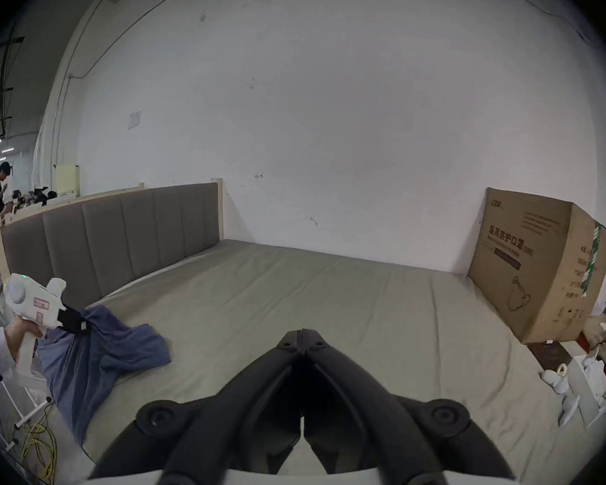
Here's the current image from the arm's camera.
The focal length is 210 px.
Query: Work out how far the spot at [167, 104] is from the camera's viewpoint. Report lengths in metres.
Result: 1.133 m
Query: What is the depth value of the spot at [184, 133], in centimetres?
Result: 116.1 cm
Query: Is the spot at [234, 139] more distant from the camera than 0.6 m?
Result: yes
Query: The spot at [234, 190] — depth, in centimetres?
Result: 117.8 cm
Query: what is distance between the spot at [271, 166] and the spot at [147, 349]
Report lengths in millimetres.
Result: 1010 mm
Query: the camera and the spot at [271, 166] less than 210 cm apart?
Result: yes
